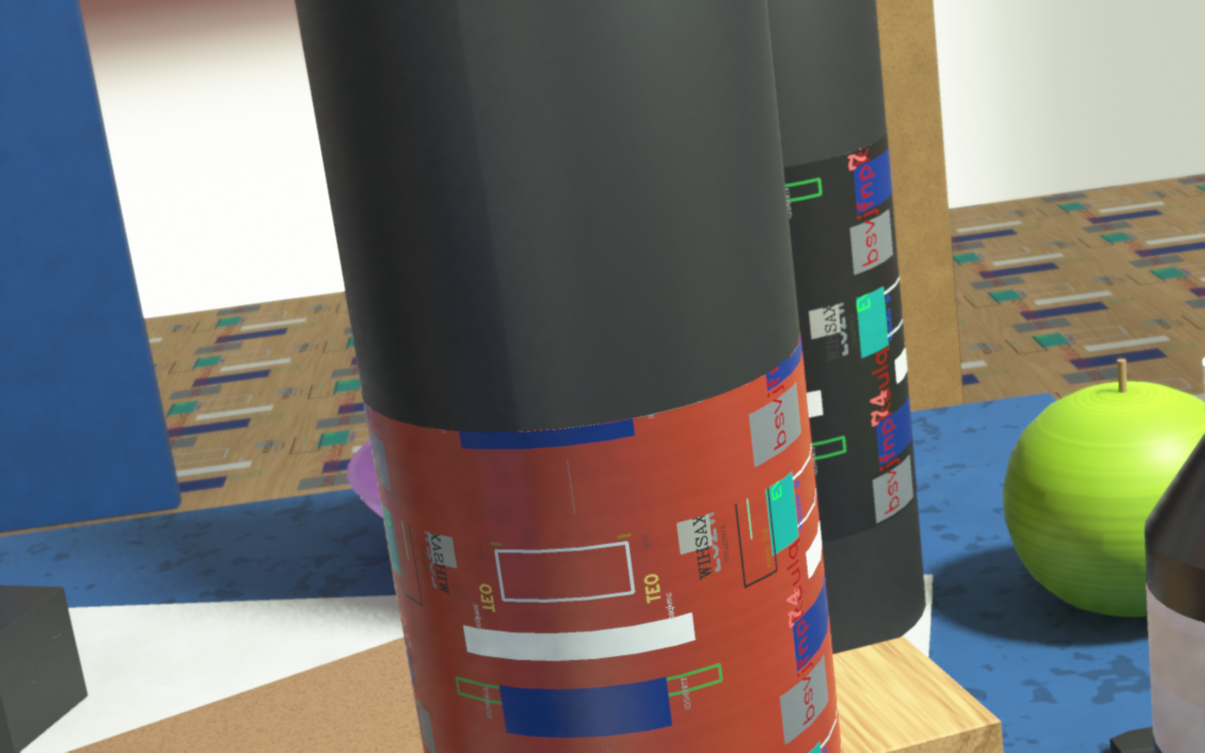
At what distance from the camera does the surface at (902, 226) appear?
114.7 inches.
how far is it the surface at (1112, 743) to the surface at (1001, 408)
11.5 inches.
Work out how far the surface at (217, 423) is from the camera's viewpoint.
159.0 inches.
Depth reading at the surface at (888, 320)?
22.3 inches.
